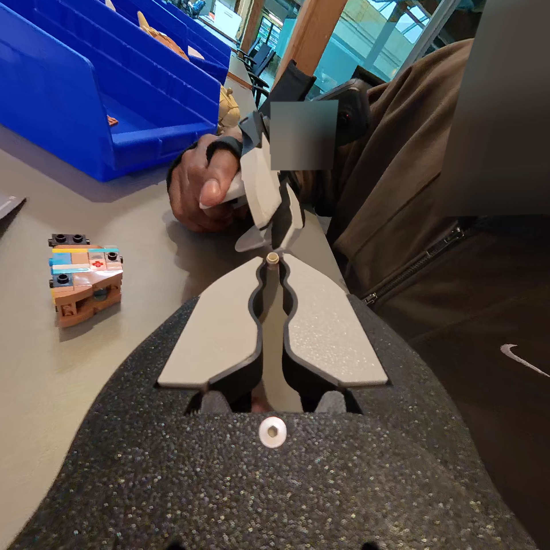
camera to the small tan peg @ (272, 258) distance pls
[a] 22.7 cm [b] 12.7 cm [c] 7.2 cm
[b] 12.7 cm
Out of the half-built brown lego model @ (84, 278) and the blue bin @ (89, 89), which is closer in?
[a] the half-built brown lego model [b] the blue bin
[a] the half-built brown lego model
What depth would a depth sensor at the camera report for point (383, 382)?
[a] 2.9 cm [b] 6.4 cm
[b] 6.4 cm
